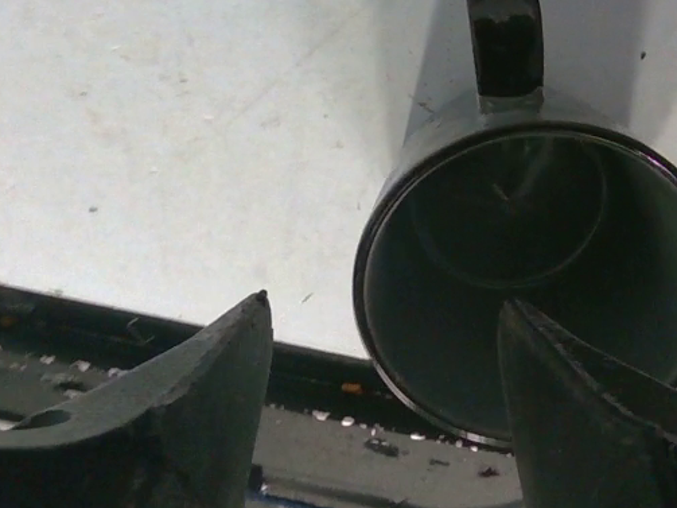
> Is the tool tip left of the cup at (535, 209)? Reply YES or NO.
YES
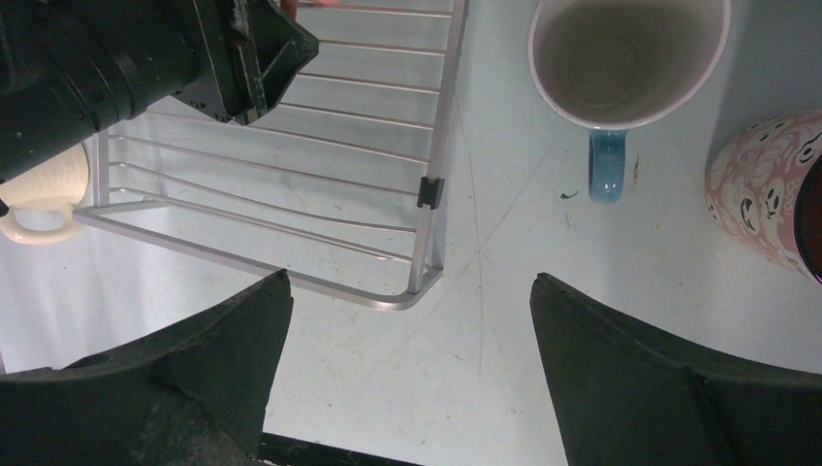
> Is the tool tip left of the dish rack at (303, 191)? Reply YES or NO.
NO
